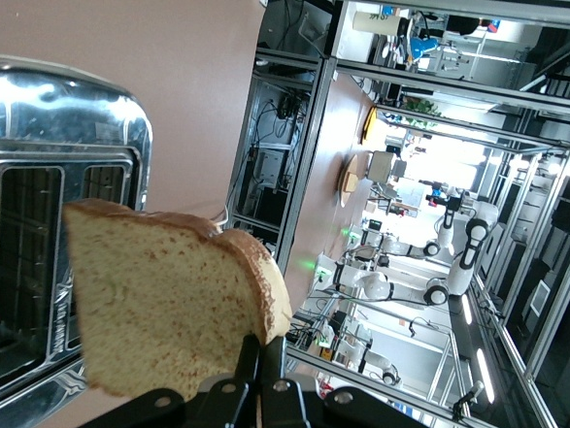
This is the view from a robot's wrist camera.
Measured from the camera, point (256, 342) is 151 millimeters away.
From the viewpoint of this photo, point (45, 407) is 265 millimeters away.
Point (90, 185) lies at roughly 255 millimeters from the camera.
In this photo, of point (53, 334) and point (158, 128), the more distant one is point (158, 128).
